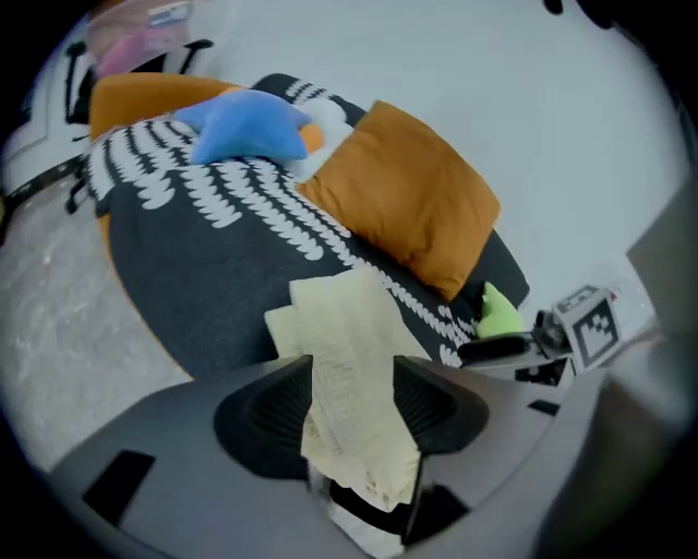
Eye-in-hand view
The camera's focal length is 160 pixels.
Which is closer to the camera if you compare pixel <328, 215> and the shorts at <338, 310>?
the shorts at <338, 310>
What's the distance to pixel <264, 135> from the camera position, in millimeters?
262 mm
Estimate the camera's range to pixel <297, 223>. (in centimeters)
27 cm
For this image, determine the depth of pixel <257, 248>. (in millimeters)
200 mm
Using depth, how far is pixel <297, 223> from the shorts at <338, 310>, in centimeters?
18 cm
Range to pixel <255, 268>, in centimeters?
18 cm
